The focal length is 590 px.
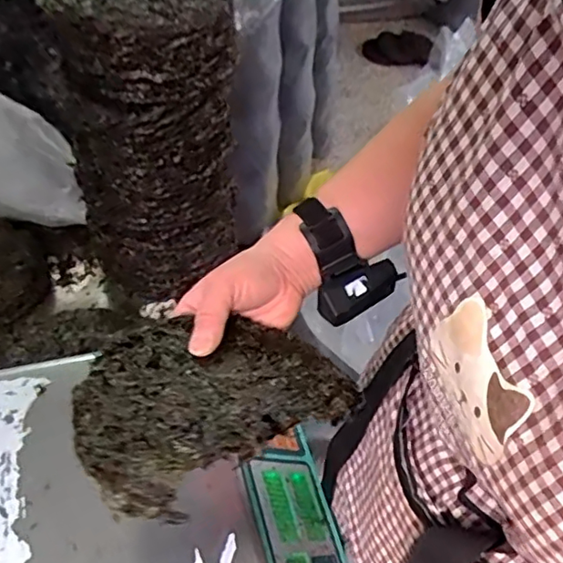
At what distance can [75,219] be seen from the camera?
0.96m

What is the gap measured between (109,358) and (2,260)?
0.52 meters

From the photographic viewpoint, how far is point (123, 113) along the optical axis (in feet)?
2.32

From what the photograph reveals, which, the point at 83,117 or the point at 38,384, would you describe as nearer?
the point at 38,384

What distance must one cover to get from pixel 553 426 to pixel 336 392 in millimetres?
229

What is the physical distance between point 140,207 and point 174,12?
23.0 centimetres

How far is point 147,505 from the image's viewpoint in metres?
0.33

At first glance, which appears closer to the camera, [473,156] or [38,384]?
[473,156]

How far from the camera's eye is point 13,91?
119.3 cm

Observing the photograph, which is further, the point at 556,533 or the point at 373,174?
the point at 373,174

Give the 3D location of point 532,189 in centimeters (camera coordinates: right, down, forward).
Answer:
(9.7, -3.5, 22.6)

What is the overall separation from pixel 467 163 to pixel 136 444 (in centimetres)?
25.3

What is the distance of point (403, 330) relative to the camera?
46.2cm

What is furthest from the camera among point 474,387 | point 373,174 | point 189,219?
point 189,219

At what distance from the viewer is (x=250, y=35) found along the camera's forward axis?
129.2cm

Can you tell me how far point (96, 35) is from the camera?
0.66 metres

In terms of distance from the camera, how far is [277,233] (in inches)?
19.57

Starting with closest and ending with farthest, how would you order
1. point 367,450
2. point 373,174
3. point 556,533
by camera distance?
point 556,533
point 367,450
point 373,174

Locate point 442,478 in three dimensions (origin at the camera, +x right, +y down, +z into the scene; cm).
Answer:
(10.2, 12.5, 35.6)

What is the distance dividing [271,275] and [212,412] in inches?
5.05

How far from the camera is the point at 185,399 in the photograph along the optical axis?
39.7 centimetres

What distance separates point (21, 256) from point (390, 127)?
59.2 cm

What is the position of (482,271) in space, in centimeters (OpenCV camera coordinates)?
(8.5, -0.4, 24.4)
